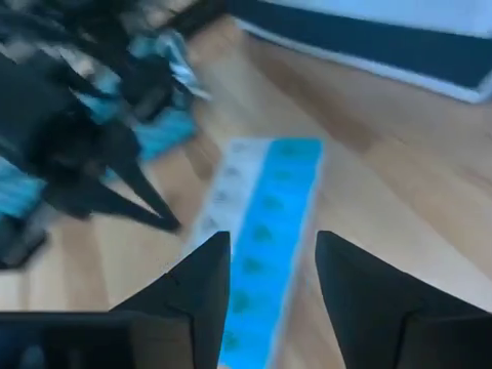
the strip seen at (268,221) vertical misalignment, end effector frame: Down: 60 mm.
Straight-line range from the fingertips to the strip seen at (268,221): 150 mm.
